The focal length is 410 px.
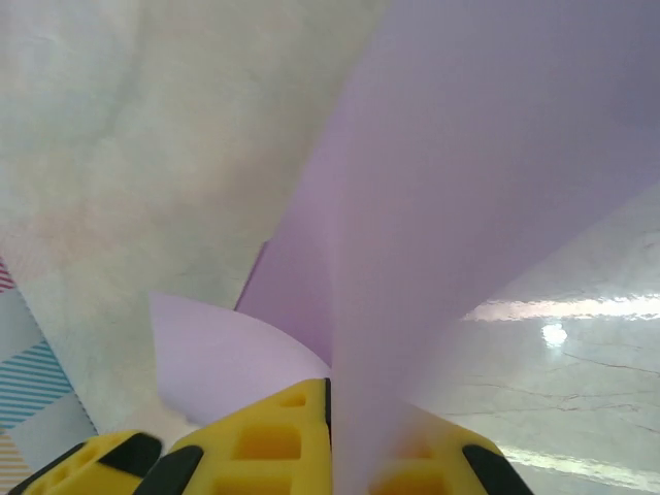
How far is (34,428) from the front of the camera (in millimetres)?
556

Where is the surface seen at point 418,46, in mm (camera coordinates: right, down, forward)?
(32, -69, 137)

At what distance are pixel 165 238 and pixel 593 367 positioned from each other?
24.6 centimetres

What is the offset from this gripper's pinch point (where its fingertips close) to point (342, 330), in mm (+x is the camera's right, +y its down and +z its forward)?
(7, 4, 104)

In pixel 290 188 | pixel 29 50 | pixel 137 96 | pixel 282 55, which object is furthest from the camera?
pixel 29 50

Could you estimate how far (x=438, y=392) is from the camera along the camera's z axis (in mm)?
190

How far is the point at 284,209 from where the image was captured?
200 millimetres

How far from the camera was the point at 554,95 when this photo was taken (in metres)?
0.120

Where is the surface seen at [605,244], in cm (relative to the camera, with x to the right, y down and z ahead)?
(8.9, -0.1, 12.8)

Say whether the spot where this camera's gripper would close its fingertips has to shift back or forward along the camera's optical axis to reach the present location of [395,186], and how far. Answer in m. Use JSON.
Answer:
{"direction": "forward", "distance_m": 0.066}

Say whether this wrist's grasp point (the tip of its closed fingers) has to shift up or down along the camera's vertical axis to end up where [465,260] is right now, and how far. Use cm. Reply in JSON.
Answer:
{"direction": "up", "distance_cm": 3.1}

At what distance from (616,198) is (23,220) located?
0.493m

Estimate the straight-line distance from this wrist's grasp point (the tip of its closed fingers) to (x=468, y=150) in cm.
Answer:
9.7

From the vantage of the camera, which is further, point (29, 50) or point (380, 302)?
point (29, 50)

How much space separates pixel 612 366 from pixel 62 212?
0.397m

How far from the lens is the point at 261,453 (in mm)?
72

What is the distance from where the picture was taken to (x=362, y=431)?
7.1 centimetres

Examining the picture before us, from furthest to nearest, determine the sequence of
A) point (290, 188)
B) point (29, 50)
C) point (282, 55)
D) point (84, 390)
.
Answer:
point (84, 390), point (29, 50), point (290, 188), point (282, 55)

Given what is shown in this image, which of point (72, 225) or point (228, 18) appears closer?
point (228, 18)

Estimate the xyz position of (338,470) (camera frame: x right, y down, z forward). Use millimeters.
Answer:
(2, 31, 56)

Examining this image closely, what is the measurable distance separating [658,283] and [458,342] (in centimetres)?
7.4

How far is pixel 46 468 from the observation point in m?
0.192

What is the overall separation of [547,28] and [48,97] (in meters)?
0.317

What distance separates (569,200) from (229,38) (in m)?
0.152

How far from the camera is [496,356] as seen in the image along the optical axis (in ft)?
0.542

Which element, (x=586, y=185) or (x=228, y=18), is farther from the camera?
(x=228, y=18)

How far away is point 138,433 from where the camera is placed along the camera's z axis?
7.48 inches
